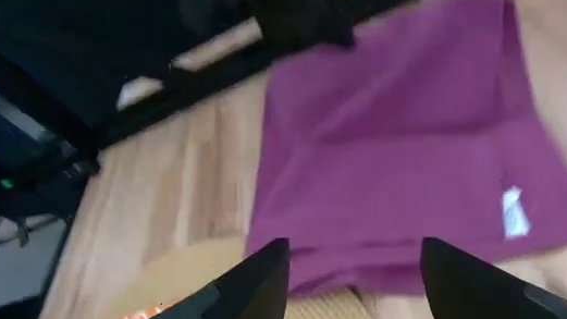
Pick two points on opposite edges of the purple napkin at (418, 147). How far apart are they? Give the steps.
Actual size ≈ 26.9 cm
Edge pixels: (255, 201), (534, 110)
Size in the image = √((534 − 255)² + (201 − 110)²) = 293 px
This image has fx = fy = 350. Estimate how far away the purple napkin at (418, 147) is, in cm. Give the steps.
Depth = focal length × actual size ÷ size in the image = 350 × 26.9 ÷ 293 = 32.1 cm
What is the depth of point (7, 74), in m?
0.469
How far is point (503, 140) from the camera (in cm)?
29.2
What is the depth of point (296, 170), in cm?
35.4
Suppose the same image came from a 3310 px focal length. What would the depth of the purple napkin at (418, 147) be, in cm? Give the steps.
Depth = focal length × actual size ÷ size in the image = 3310 × 26.9 ÷ 293 = 303.9 cm
